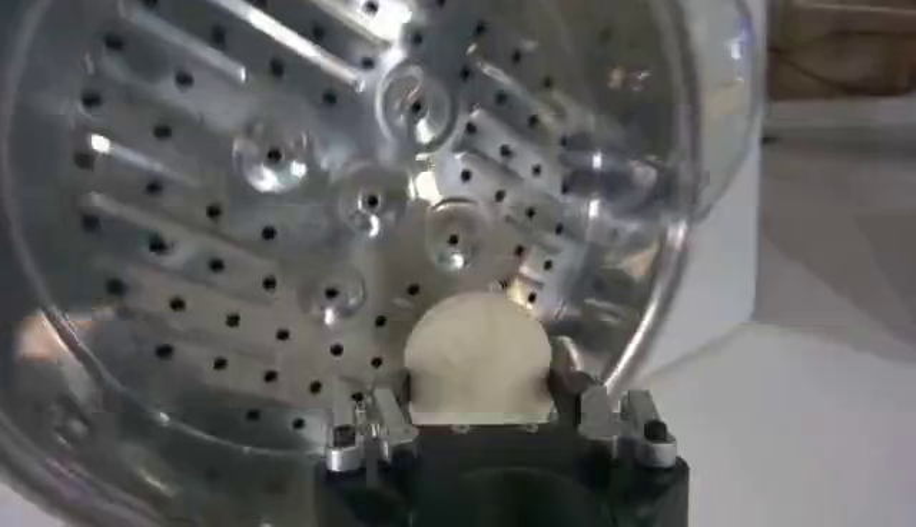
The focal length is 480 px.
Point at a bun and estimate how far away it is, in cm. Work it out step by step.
Pixel: (477, 361)
Edges: (404, 358), (551, 358)
Size in the image = 551 − 404 = 147 px
Physical size ≈ 6.5 cm
Depth = focal length × physical size / size in the image = 480 × 6.5 / 147 = 21.2 cm
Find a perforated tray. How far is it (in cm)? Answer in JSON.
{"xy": [288, 244], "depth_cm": 23.0}
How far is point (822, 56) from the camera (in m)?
1.207
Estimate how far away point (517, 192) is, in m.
0.273
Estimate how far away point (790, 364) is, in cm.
58.5
